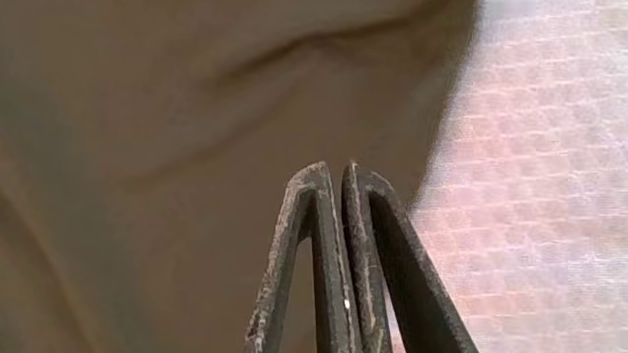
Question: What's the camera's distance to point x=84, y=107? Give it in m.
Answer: Roughly 0.244 meters.

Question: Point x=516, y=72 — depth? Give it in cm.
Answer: I'd estimate 21.4 centimeters.

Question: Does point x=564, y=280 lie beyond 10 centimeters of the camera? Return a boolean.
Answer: True

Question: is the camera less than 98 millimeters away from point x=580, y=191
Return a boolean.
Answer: False

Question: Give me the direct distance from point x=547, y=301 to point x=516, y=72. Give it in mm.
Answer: My estimate is 76 millimeters.

